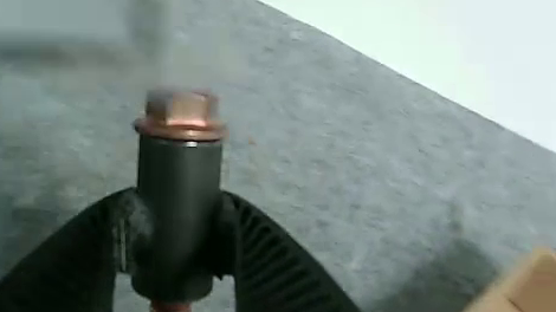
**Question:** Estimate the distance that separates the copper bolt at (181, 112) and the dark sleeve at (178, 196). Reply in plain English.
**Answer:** roughly 1.8 cm

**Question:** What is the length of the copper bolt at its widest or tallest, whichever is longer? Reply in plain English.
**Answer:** Around 1.7 cm long.

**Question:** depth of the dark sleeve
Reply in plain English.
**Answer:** Somewhere near 11.3 cm.

